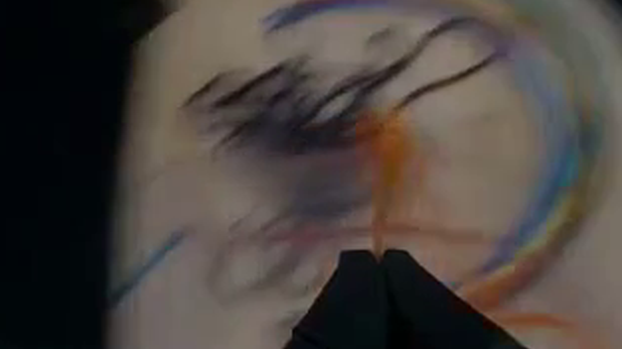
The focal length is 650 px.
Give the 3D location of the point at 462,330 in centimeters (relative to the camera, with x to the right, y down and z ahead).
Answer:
(1.8, 1.8, 7.6)

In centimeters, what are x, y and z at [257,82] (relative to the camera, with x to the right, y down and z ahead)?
(-3.3, -5.8, 40.6)

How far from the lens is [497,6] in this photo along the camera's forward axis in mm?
405

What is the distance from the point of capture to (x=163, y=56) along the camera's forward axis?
442 mm

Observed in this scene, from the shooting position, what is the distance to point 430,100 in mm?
369

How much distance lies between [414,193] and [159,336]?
0.475 ft

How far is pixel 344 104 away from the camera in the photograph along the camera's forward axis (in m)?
0.38

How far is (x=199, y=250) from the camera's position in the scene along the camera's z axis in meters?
0.34

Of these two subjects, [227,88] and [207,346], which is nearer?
[207,346]

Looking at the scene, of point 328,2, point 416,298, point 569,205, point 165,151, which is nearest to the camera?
point 416,298

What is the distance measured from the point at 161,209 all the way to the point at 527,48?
0.761ft

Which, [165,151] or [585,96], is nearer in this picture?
[585,96]

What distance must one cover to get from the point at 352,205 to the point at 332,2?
0.17 meters

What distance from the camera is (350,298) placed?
8.6 cm

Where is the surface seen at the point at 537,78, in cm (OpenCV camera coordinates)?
(12.9, -5.5, 36.2)

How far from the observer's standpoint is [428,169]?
0.34 m

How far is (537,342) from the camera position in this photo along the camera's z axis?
273 millimetres

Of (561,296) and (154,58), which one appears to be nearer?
(561,296)

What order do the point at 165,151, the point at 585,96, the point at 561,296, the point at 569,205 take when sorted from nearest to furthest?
the point at 561,296, the point at 569,205, the point at 585,96, the point at 165,151

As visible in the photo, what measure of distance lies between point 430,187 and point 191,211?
130mm

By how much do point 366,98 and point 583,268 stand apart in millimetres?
155

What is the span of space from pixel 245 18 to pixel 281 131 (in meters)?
0.12

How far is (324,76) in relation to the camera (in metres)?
0.40
